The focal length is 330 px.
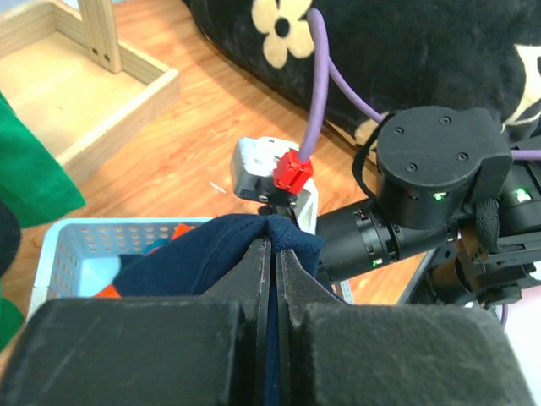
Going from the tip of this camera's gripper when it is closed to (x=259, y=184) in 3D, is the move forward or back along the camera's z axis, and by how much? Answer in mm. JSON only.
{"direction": "forward", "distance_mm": 47}

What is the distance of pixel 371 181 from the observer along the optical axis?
1.843 ft

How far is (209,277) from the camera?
0.138 metres

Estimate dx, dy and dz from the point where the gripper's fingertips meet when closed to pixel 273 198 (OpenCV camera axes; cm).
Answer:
(-0.1, -2.3, 5.0)

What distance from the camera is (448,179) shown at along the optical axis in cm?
17.3

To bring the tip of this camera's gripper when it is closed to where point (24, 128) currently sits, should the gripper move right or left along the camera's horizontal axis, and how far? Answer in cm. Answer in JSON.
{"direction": "left", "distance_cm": 11.0}

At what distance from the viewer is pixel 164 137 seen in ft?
1.603

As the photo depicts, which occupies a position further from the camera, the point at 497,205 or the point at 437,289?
the point at 437,289

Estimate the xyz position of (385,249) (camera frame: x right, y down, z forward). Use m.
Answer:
(0.081, 0.033, 0.244)

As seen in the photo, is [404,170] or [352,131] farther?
[352,131]

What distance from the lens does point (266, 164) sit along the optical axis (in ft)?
0.667

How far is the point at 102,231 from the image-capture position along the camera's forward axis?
1.088ft

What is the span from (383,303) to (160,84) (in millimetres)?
441

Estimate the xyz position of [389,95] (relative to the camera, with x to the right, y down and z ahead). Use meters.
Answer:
(0.147, -0.143, 0.424)

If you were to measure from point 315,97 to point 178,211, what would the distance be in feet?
1.017

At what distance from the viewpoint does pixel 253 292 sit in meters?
0.085

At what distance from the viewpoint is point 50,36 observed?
513 mm

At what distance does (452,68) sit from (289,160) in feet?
0.994

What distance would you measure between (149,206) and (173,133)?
5.14 inches

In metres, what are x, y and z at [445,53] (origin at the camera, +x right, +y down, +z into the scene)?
(0.192, -0.173, 0.370)

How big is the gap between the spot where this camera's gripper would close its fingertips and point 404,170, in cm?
8.7

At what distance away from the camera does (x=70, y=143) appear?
0.435 meters

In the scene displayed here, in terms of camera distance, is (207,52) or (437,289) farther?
(207,52)

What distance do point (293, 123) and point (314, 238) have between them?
0.469 meters

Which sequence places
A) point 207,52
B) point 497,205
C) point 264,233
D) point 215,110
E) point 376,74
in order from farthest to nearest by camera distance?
1. point 207,52
2. point 215,110
3. point 376,74
4. point 497,205
5. point 264,233

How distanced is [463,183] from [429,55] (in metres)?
0.272

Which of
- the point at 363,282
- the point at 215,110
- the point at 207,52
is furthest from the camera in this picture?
the point at 207,52
